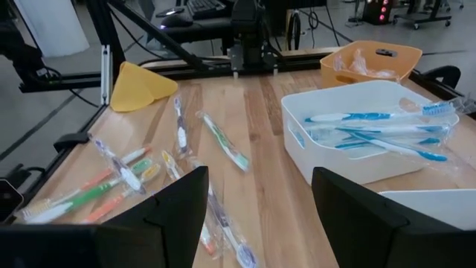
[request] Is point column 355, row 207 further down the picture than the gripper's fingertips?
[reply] yes
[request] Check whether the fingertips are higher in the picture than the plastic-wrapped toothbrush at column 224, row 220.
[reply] yes
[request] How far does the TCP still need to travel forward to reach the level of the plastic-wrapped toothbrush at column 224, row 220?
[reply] 14.3cm
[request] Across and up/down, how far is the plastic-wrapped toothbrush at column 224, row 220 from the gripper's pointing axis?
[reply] left: 2.8cm, then down: 14.5cm
